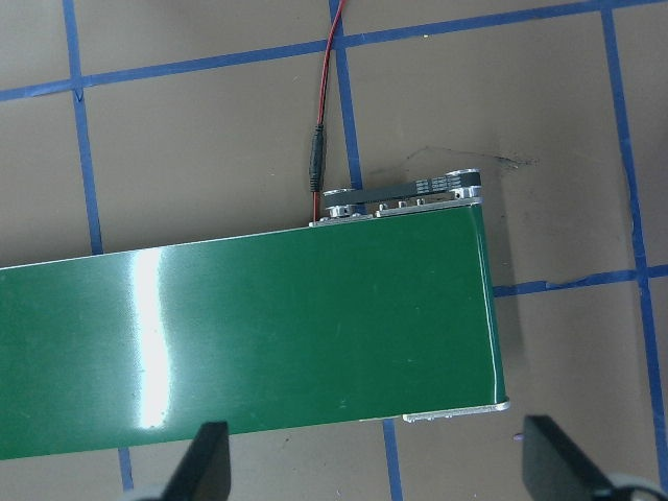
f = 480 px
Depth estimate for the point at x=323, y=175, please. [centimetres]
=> 43.3 cm
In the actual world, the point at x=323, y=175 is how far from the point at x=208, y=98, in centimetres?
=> 12.6 cm
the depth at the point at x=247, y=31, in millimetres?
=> 434 mm
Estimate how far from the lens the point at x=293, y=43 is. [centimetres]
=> 43.3 cm
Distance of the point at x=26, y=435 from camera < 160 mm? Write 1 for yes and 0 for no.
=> 0
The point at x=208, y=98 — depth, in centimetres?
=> 43.7 cm
